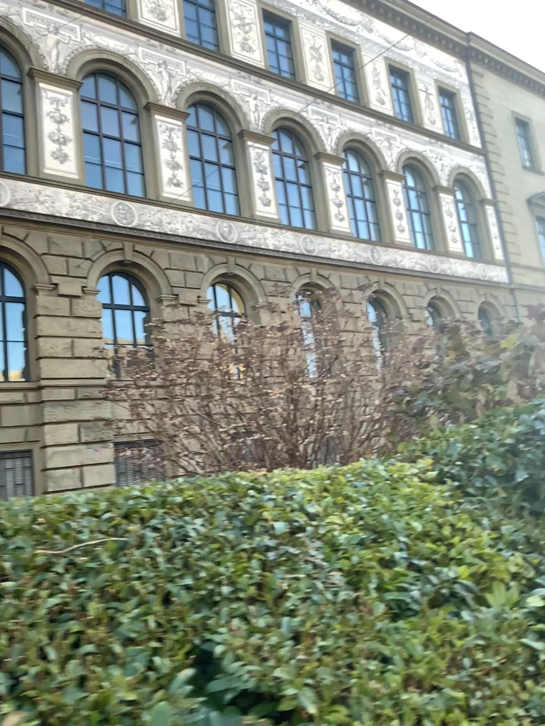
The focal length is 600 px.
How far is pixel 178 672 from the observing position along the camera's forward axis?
1134 mm

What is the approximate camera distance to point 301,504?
195cm

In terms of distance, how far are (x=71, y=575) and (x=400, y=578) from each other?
85cm

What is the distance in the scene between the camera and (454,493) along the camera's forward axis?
2.28 metres

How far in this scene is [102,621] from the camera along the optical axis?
1232mm

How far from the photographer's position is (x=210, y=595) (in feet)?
4.58

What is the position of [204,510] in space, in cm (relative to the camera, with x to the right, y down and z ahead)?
(-20, 47, 183)

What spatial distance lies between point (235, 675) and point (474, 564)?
0.90 m

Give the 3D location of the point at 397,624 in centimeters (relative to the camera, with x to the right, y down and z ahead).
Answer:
(29, 63, 140)

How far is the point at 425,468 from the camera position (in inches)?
98.0

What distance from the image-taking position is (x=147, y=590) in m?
1.37

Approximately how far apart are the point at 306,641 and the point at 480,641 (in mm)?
450

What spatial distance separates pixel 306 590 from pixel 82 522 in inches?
24.7

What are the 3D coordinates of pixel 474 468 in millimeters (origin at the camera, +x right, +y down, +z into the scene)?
(822, 458, 2436)

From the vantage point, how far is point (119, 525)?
65.0 inches

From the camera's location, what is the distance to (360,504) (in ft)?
6.59
